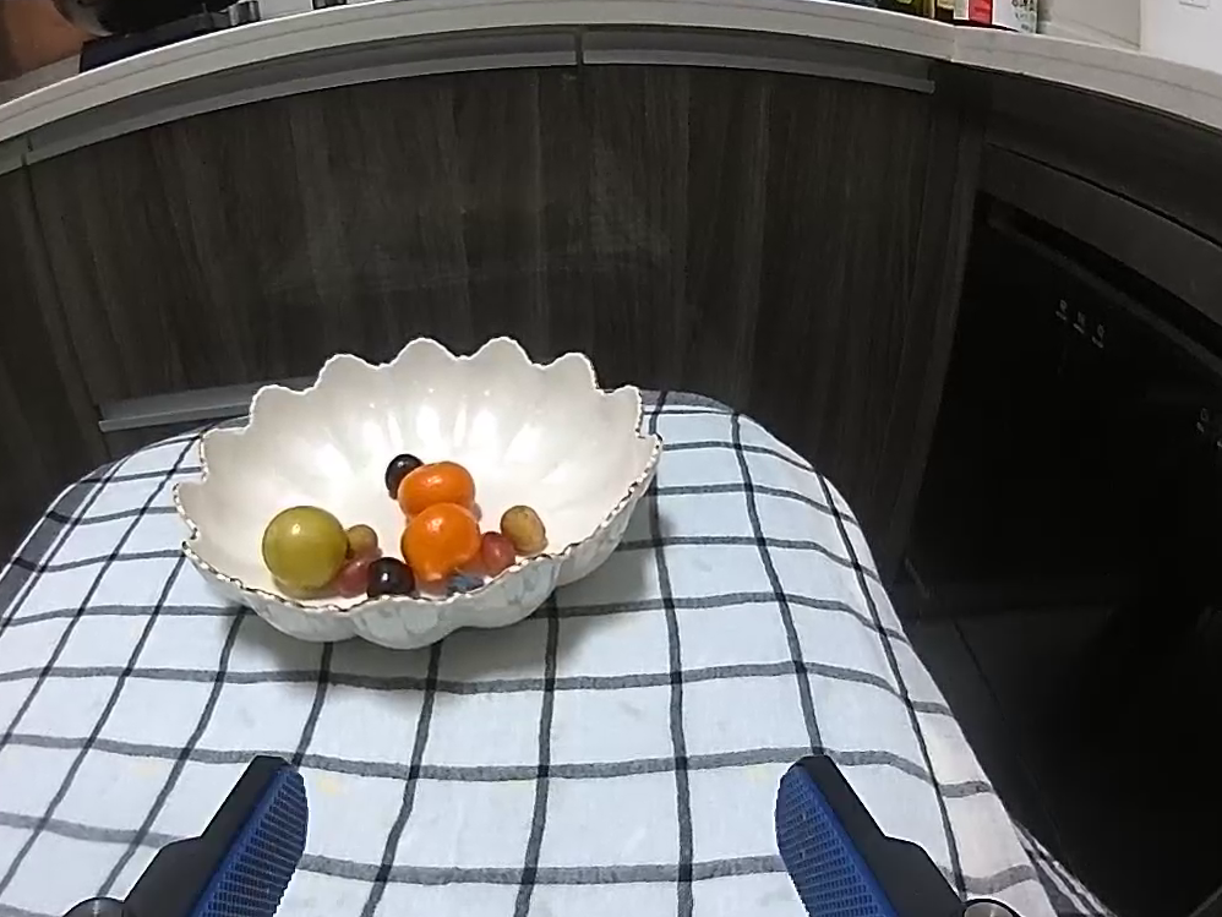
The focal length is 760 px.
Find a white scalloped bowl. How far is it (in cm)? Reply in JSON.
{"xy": [533, 438], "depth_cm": 51.5}
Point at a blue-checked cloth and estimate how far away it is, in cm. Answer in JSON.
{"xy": [533, 757], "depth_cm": 33.4}
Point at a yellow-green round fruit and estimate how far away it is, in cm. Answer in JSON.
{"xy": [303, 549], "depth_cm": 39.6}
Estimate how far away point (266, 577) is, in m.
0.420
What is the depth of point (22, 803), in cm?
30.7
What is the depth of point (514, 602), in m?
0.352
